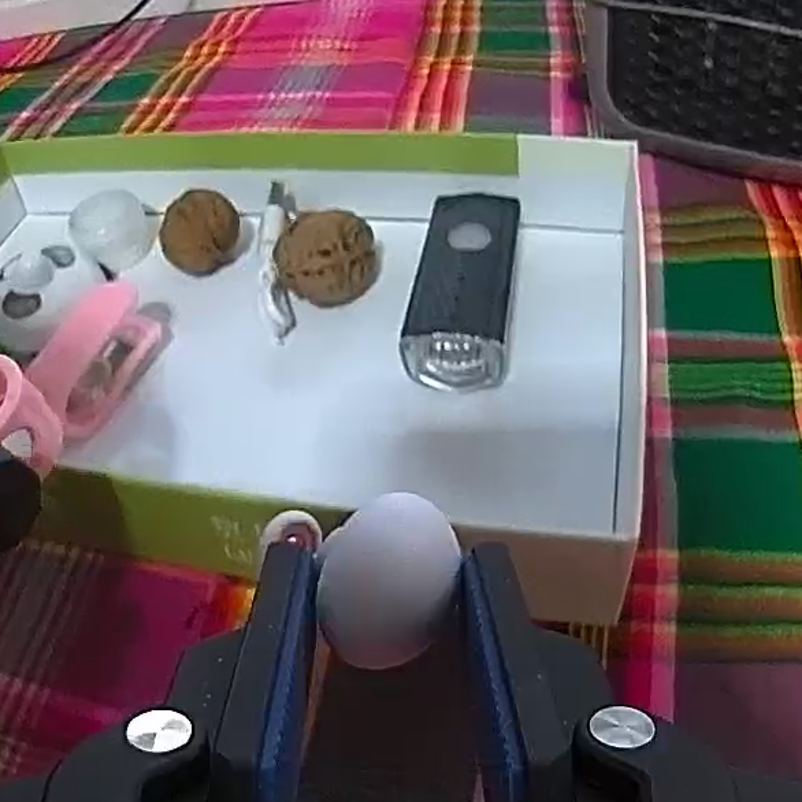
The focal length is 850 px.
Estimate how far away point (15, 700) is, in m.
0.175
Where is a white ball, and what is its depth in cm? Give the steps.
Position in the image: (386, 590)
Endpoints: (390, 494), (390, 668)
Apparent size = 668 − 494 = 174 px
True size ≈ 2.4 cm
Distance from the camera = focal length × true size ÷ apparent size = 850 × 2.4 ÷ 174 = 11.7 cm
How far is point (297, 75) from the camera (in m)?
0.386
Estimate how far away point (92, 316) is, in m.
0.231
